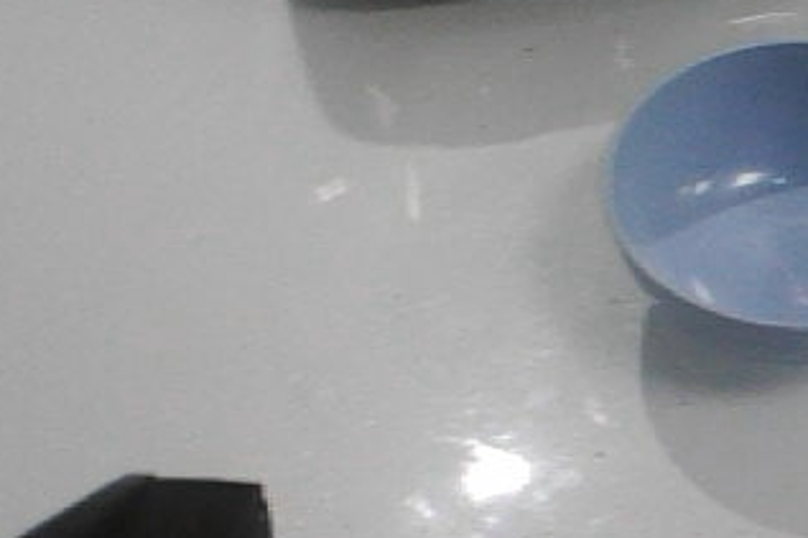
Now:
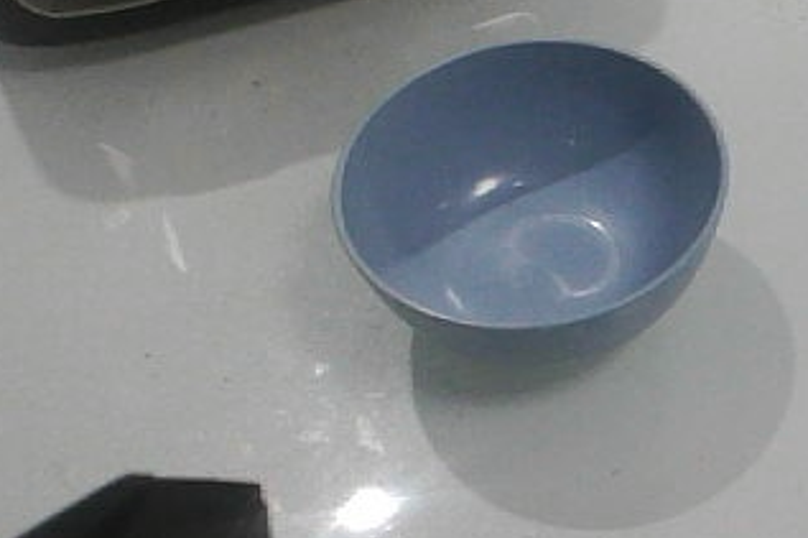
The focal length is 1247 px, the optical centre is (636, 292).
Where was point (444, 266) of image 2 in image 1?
[694, 252]
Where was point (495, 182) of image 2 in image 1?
[756, 176]
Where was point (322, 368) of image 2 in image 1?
[557, 334]
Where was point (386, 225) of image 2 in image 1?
[642, 204]
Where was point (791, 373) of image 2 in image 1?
out of view
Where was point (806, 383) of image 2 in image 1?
out of view
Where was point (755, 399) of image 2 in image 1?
out of view
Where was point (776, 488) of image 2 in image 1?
out of view
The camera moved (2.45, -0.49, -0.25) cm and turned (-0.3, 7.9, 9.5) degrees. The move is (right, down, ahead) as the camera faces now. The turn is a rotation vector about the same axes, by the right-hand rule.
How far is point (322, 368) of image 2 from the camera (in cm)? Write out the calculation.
Match in image 1: (557, 334)
Lens distortion: small
With the camera's turn undone = (557, 334) rotated by (0.3, -7.9, -9.5) degrees = (390, 355)
Shift in x = 390 − 322 = 68 px
Pixels from centre = 390 − 636 = -246 px
Depth = (focal length × move right − pixels from centre × move ahead) ÷ shift = (1247 × 2.45 − (-246) × (-0.25)) ÷ 68 = (3055.15 − 61.5) ÷ 68 = 2993.65 ÷ 68 = 44.0 cm
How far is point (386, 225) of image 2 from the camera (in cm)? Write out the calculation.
Match in image 1: (642, 204)
Lens distortion: small
With the camera's turn undone = (642, 204) rotated by (0.3, -7.9, -9.5) degrees = (454, 211)
Shift in x = 454 − 386 = 68 px
Pixels from centre = 454 − 636 = -182 px
Depth = (focal length × move right − pixels from centre × move ahead) ÷ shift = (1247 × 2.45 − (-182) × (-0.25)) ÷ 68 = (3055.15 − 45.5) ÷ 68 = 3009.65 ÷ 68 = 44.3 cm
